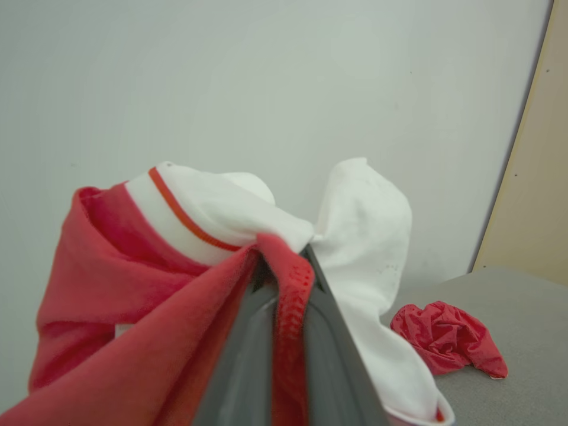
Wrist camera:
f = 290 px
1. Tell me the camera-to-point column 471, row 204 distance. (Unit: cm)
137.5
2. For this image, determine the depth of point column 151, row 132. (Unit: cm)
51.6
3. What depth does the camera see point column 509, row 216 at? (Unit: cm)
130.8
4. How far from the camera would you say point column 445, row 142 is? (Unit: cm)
108.5
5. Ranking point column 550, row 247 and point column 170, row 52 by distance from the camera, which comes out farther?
point column 550, row 247
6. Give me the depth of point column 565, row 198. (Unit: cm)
113.4
